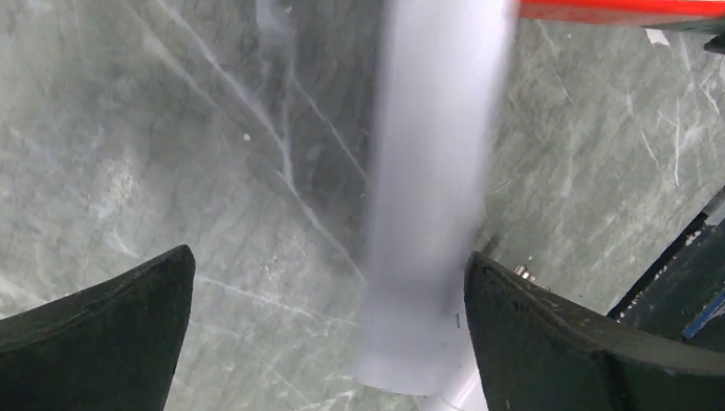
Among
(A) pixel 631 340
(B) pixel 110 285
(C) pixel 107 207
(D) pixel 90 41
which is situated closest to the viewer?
(A) pixel 631 340

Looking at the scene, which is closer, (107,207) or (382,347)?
(382,347)

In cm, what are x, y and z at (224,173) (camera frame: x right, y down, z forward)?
(-5.8, -1.3, 18.7)

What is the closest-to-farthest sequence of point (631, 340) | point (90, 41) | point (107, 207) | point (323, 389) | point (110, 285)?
point (631, 340) < point (110, 285) < point (90, 41) < point (107, 207) < point (323, 389)

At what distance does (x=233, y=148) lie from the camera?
0.18 m

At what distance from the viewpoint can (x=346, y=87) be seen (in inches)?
7.44

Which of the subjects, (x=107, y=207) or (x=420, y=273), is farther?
(x=107, y=207)

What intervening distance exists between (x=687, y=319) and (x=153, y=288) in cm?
33.9

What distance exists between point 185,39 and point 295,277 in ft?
0.37

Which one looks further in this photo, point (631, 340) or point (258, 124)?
point (258, 124)

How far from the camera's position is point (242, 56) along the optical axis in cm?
17.3

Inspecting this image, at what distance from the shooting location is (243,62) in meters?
0.17

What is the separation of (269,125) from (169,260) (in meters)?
0.08

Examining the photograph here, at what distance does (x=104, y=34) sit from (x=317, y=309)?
149 millimetres

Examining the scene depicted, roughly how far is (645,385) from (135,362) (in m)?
0.10

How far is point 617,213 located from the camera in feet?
0.85

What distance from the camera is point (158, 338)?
0.12 m

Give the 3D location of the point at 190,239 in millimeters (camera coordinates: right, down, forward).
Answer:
(-75, 15, 193)

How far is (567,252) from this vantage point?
0.848 feet

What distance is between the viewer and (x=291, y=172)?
19.5 cm

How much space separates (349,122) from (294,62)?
34 millimetres

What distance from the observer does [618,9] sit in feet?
0.43

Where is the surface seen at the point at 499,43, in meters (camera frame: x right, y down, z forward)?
(0.035, -0.041, 0.116)
